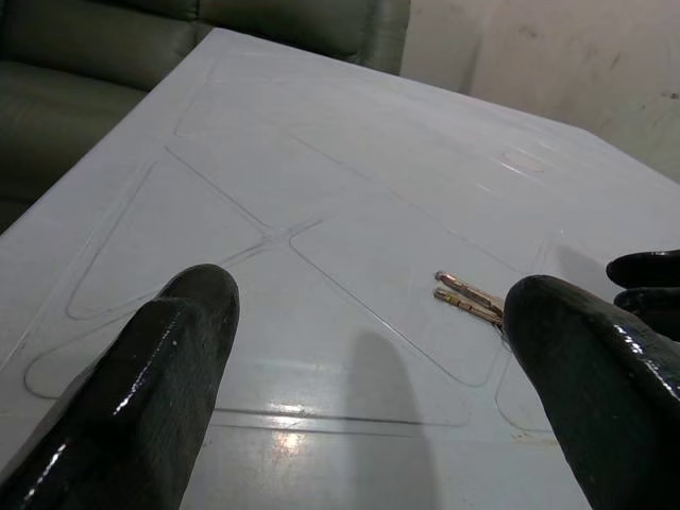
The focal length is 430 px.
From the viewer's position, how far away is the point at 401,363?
158 mm

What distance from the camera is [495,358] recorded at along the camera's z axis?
0.578ft

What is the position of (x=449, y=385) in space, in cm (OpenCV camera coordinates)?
(3.7, 4.7, 15.6)

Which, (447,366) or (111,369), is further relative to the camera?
(447,366)

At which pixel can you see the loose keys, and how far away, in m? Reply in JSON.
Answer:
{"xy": [469, 294], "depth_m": 0.207}

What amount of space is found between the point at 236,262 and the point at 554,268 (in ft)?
0.631

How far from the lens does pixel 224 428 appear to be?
11.5 cm

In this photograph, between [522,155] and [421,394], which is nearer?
[421,394]

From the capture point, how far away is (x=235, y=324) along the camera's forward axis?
9.8 cm

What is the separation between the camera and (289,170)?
10.93 inches

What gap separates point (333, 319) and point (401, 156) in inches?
9.28

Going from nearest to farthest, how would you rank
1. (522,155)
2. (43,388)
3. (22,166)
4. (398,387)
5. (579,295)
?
(579,295), (43,388), (398,387), (522,155), (22,166)

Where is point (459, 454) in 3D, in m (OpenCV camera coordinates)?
(0.034, 0.061, 0.132)

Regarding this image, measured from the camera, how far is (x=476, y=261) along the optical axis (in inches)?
9.59

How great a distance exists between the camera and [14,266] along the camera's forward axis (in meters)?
0.141

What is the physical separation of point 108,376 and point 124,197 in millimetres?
157

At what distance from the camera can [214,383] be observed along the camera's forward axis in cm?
8.6

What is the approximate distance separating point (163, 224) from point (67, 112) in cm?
90.9
